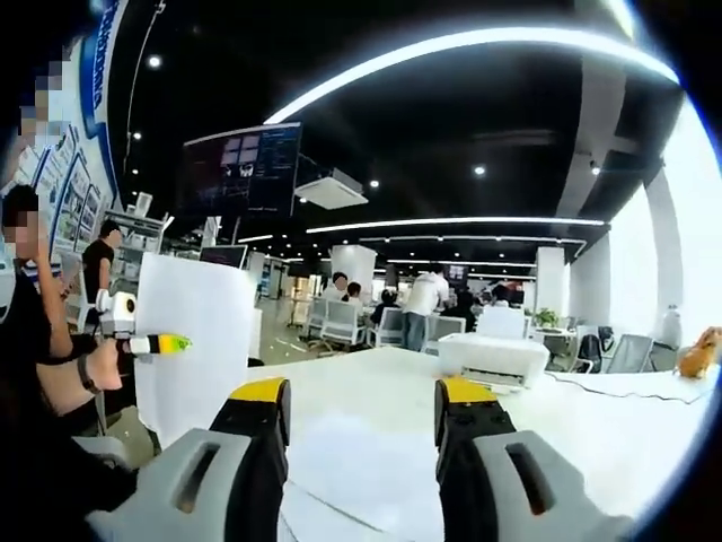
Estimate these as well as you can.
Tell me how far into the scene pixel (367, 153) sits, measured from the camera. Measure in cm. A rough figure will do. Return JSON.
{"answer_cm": 296}
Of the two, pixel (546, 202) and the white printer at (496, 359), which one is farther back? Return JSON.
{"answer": "pixel (546, 202)"}
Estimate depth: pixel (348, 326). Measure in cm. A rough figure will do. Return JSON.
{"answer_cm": 311}
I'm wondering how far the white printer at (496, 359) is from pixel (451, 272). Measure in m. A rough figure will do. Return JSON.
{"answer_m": 2.74}
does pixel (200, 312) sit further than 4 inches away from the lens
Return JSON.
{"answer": true}
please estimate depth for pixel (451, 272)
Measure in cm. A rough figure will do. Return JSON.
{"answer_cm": 330}
